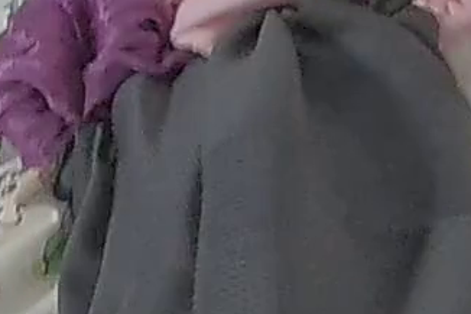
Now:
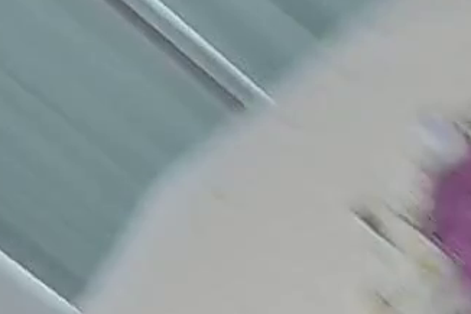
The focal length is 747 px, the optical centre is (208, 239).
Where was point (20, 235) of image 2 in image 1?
out of view
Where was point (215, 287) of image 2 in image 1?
out of view
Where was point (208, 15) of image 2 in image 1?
out of view
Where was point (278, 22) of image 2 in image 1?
out of view
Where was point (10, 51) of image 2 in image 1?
out of view
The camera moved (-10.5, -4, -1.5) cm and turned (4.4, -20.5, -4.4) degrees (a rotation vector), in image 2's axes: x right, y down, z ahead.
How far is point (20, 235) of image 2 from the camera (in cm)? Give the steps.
Same point in image 1: out of view, so can't triangulate
Depth by eye: about 305.0 cm
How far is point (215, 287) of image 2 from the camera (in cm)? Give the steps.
Same point in image 1: out of view, so can't triangulate
Depth by eye: about 102.9 cm
